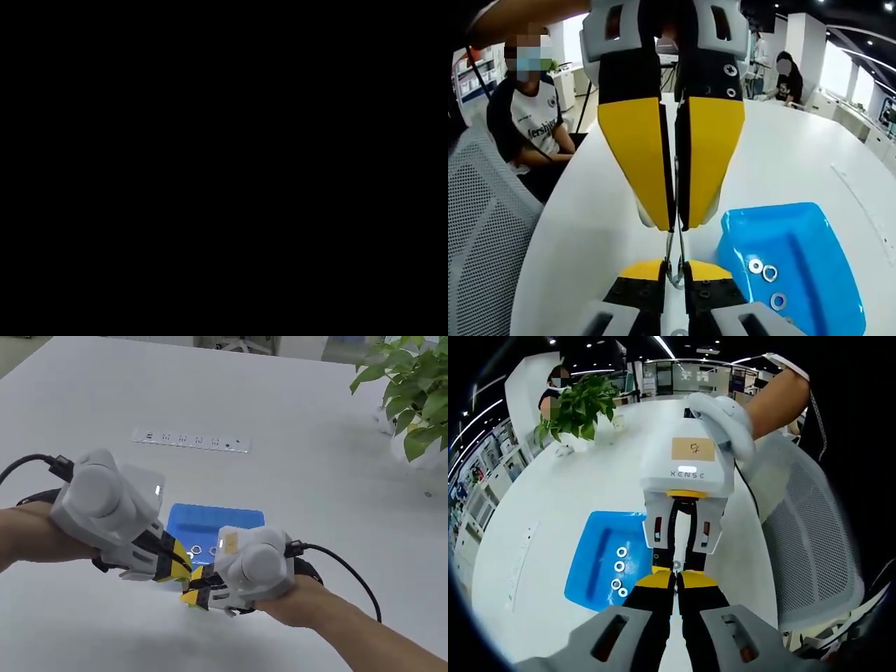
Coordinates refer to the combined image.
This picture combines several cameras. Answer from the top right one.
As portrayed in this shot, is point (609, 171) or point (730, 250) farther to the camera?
point (609, 171)

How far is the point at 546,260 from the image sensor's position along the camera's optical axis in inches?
5.66

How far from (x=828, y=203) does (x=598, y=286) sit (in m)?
0.35

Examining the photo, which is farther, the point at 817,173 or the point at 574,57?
the point at 574,57

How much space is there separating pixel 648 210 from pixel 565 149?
0.82 metres

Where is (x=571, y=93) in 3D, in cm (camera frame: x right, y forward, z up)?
(-193.9, 285.8, 144.6)

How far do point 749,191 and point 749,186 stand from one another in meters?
0.01

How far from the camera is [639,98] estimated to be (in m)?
0.06

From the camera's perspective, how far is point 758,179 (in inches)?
10.30

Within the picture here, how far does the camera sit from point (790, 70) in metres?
1.48

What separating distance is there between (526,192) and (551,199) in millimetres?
41

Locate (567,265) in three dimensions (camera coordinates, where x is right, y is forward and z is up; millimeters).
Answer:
(-111, 145, -99)

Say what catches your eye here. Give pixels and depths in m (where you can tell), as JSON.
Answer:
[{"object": "container", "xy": [804, 260], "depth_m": 0.142}, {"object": "grey mesh chair", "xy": [464, 253]}, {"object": "seated person", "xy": [532, 120], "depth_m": 0.530}]

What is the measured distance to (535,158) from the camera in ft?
1.89

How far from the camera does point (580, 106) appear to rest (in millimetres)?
2883

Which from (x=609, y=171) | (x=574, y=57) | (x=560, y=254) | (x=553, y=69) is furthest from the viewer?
(x=574, y=57)

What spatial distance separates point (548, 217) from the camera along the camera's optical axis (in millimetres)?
190

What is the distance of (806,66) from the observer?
2670 mm
